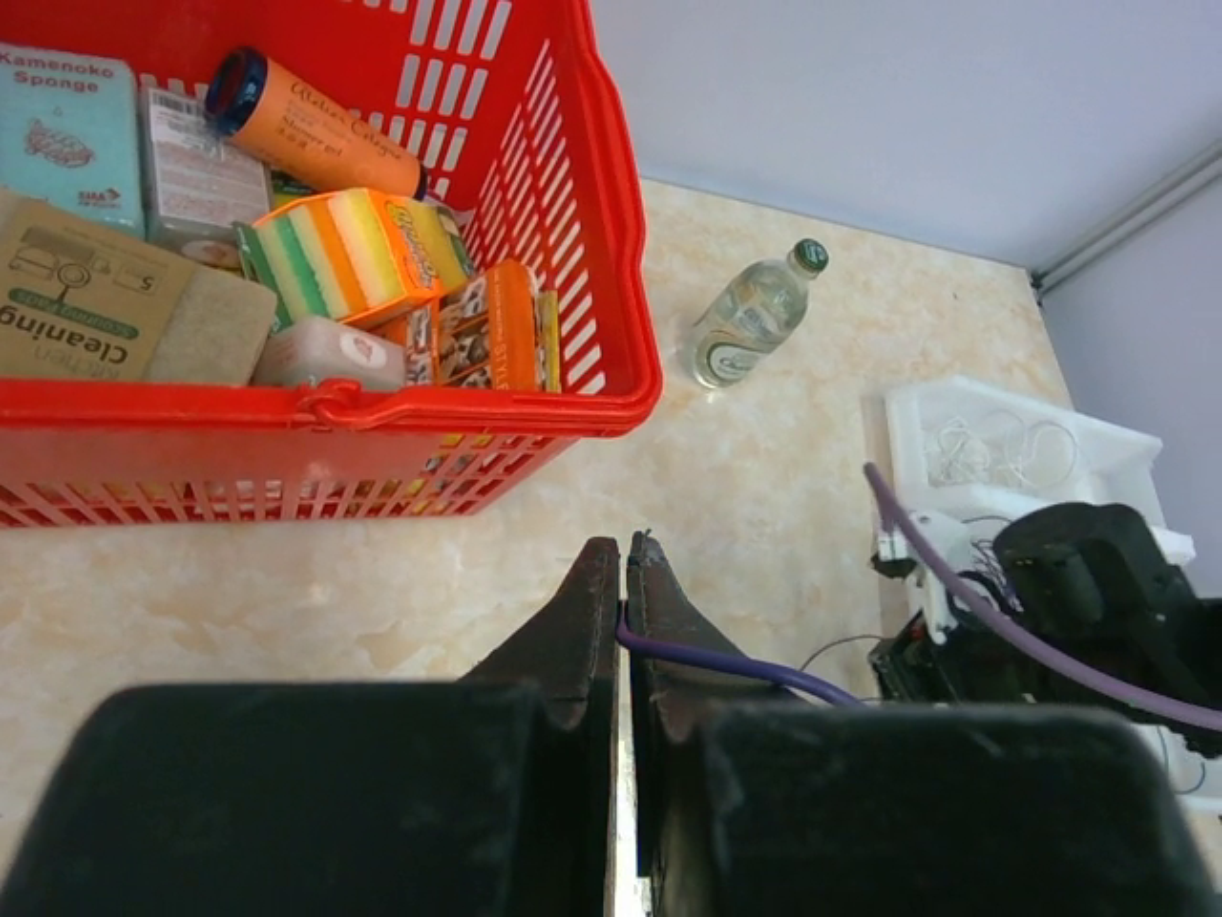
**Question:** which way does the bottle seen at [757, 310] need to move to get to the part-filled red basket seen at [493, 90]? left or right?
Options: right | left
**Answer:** left

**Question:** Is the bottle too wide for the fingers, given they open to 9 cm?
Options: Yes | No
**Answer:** No

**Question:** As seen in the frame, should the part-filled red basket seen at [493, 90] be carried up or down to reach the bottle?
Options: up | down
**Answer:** down

